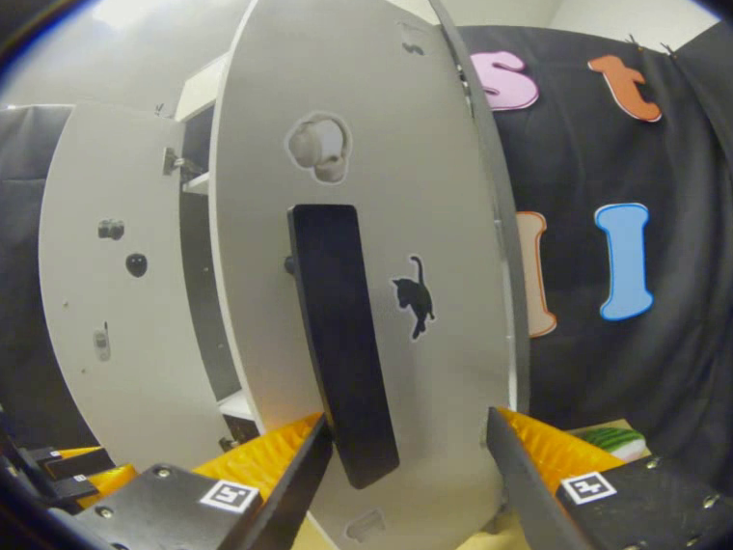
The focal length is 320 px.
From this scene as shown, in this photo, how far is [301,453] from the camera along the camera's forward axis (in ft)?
0.34

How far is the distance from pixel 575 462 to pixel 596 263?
0.60 meters

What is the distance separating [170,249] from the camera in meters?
0.44

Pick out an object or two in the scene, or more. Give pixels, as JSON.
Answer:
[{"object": "cat sticker", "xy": [415, 295]}]

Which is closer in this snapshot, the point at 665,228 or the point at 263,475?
the point at 263,475

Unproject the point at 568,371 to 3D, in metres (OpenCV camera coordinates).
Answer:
(0.444, 0.241, 0.549)

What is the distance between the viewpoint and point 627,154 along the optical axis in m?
0.45

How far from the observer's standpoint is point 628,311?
483mm

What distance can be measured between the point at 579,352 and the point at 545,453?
612 mm

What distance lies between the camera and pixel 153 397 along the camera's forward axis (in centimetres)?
34.5

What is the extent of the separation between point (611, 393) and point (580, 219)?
1.525ft

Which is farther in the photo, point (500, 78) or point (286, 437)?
point (500, 78)

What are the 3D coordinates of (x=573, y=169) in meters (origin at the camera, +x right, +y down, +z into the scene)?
(0.427, -0.263, 0.511)

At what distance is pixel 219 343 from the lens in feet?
1.71

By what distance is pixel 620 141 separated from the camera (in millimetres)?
451

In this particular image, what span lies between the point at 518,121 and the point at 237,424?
92.0cm

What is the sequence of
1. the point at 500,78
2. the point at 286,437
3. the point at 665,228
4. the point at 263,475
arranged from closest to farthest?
the point at 263,475
the point at 286,437
the point at 665,228
the point at 500,78

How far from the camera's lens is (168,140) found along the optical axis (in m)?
0.43
